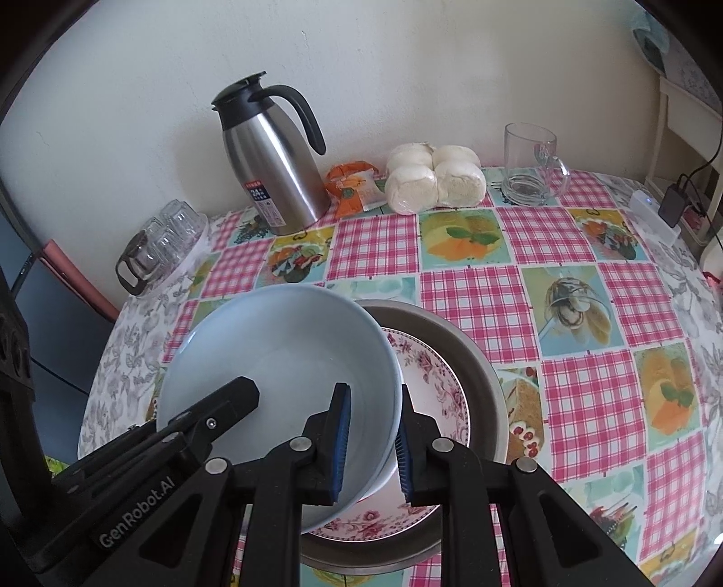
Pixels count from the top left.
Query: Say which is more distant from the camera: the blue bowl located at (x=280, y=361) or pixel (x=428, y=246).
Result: Pixel (x=428, y=246).
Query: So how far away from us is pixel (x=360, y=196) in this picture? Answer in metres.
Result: 0.401 m.
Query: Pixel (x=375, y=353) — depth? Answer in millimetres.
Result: 120 mm.
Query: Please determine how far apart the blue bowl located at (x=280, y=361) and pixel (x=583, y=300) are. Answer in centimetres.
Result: 31.9 cm.
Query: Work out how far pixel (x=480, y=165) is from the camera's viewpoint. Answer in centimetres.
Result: 35.3 cm.
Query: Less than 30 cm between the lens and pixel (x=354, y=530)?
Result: Yes.
